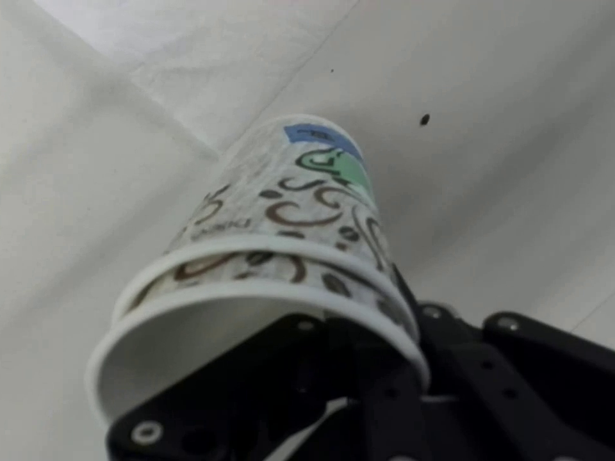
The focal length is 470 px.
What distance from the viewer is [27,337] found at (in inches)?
8.87

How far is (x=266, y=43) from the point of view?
21.1 cm

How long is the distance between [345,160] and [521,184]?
18.1 centimetres

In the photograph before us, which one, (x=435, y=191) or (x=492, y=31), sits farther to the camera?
(x=435, y=191)

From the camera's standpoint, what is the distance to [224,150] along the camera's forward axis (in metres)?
0.224

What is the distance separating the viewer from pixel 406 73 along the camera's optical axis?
24.5 centimetres

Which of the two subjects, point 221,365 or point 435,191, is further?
point 435,191

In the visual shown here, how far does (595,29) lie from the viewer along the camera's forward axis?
0.280 meters

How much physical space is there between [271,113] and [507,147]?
0.505ft

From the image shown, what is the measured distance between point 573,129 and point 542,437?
283 mm

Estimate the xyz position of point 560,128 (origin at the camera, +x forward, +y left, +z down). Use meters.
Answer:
(0.302, -0.159, -0.064)

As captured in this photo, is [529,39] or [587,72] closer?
[529,39]

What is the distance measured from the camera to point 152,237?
0.228 m

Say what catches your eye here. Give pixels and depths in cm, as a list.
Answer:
- outer cup (289, 205): 12.7 cm
- inner cup (278, 267): 10.5 cm

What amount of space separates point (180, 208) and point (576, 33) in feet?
0.799

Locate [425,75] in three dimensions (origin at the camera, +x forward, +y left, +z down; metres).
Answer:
(0.250, -0.062, -0.081)

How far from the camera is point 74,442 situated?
0.262 meters

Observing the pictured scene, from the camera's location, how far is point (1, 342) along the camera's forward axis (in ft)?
0.727
